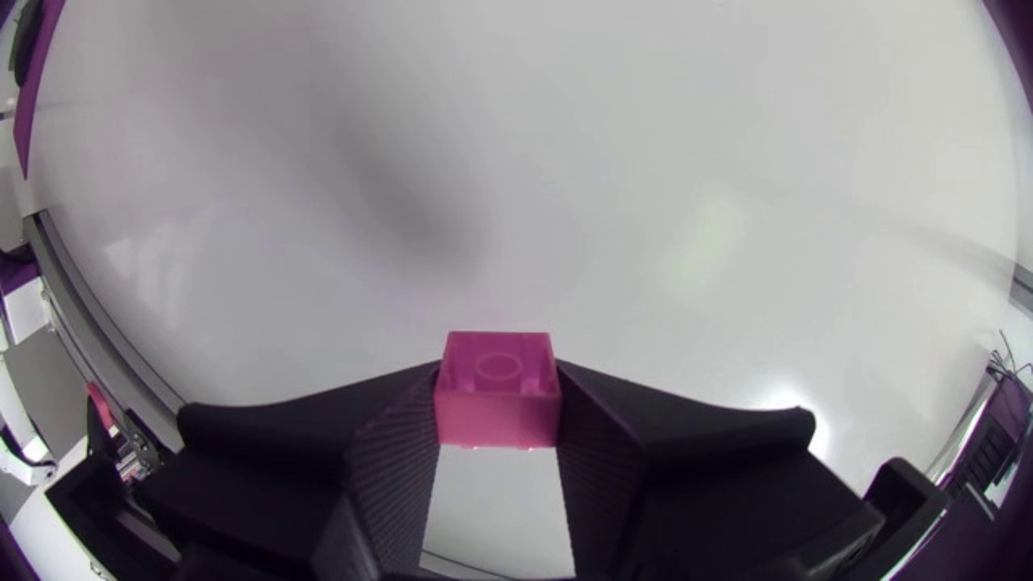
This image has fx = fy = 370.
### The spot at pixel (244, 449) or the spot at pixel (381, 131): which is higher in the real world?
the spot at pixel (244, 449)

